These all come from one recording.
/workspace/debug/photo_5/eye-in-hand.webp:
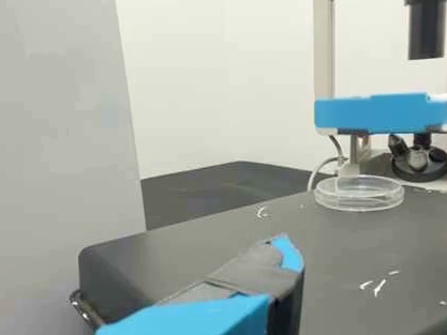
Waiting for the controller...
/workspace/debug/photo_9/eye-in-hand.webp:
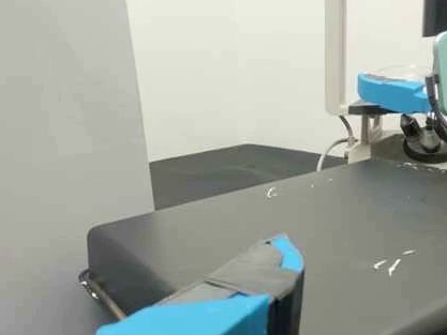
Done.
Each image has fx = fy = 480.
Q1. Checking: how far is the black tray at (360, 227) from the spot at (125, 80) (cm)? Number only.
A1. 22.3

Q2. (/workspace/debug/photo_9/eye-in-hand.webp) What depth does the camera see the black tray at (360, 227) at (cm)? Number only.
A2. 31.8

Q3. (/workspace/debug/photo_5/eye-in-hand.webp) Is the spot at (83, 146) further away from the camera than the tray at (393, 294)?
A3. Yep.

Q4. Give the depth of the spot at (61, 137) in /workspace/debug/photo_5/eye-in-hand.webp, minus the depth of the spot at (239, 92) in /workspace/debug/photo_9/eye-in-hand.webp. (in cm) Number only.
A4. -98.1

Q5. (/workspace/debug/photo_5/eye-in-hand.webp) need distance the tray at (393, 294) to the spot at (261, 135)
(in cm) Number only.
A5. 105.7

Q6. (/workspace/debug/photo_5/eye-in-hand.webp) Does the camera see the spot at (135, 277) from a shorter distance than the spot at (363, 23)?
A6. Yep.

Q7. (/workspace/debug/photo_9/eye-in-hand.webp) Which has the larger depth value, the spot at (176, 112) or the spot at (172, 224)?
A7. spot at (176, 112)

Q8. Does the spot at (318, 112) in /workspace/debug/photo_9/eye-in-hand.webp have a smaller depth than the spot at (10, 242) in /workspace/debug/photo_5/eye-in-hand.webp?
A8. Nope.

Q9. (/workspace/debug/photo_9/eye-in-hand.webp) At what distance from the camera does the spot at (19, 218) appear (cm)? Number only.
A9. 35.8

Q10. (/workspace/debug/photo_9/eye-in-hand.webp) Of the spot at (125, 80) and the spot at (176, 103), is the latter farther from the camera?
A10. Yep.

